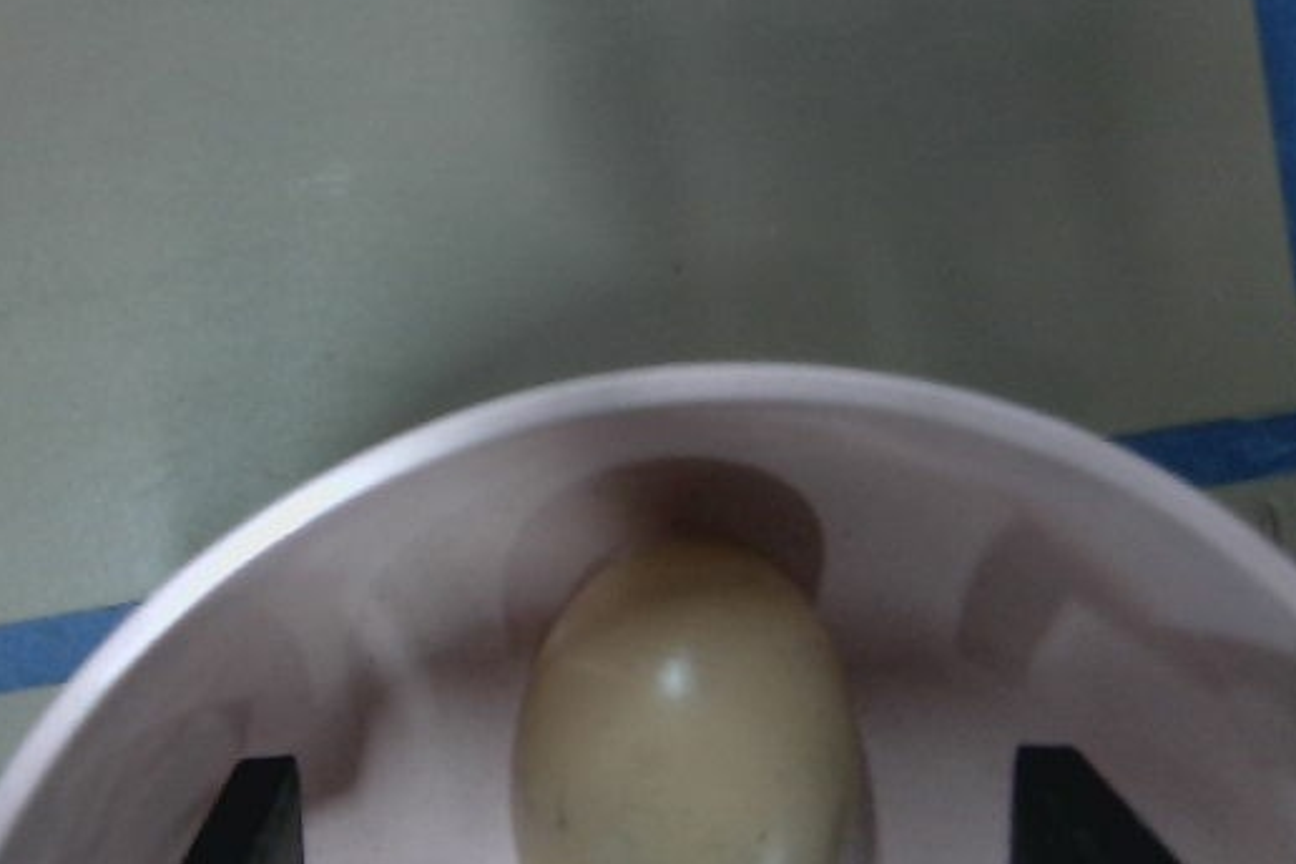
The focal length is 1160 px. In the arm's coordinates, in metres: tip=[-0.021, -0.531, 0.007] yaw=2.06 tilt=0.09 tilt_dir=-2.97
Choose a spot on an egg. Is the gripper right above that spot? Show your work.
Egg: pixel (686, 774)
Going straight down, the gripper lands at: (646, 782)
Error right in the image: about 0.002 m
Error up in the image: about 0.010 m
Image right, in the arm's axes = (cos(yaw), sin(yaw)) = (cos(2.06), sin(2.06)) = (-0.470, 0.883)
Image up, in the arm's axes = (-sin(yaw), cos(yaw)) = (-0.883, -0.470)
Move = error right * image right + error up * image up = 0.002 * (-0.470, 0.883) + 0.010 * (-0.883, -0.470) = (-0.010, -0.003) m
Target = tip + move = (-0.021, -0.531) + (-0.010, -0.003) = (-0.031, -0.534) m
Length of the move = sqrt((-0.010)^2 + (-0.003)^2) = 0.010 m
Lined up (within 0.02 m)? 0.010 < 0.02, so yes
